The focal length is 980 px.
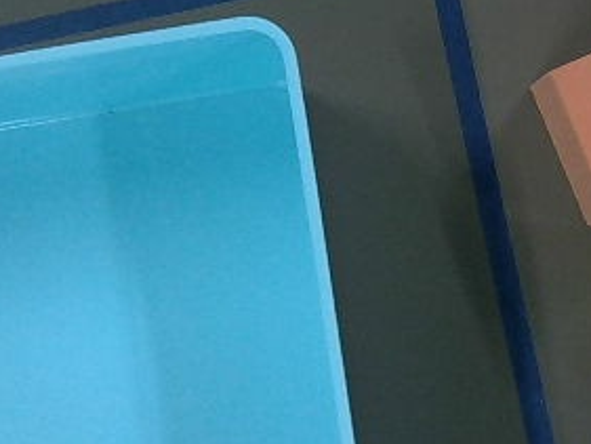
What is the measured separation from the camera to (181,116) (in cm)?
40.4

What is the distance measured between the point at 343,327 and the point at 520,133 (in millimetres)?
107

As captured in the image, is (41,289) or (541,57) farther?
(41,289)

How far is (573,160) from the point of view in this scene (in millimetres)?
358

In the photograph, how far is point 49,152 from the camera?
411mm

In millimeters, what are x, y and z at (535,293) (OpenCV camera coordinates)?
(97, 29, 394)

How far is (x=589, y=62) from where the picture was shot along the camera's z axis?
0.332 meters

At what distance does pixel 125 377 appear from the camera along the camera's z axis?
0.413 m

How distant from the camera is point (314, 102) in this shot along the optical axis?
399 millimetres

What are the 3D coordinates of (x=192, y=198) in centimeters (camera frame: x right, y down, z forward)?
(-4.2, -1.0, 40.6)

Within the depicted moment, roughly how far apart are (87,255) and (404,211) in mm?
132

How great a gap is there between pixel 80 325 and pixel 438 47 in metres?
0.186

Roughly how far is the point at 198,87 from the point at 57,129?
0.216 feet

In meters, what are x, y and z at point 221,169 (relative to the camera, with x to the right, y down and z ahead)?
(-0.030, -0.022, 0.404)

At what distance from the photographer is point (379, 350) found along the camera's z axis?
402 mm

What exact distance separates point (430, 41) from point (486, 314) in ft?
0.372

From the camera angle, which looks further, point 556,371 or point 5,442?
point 5,442

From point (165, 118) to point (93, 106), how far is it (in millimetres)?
29

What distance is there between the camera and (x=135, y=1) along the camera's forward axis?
406 mm

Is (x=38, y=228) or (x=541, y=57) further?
(x=38, y=228)

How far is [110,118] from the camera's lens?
1.337ft
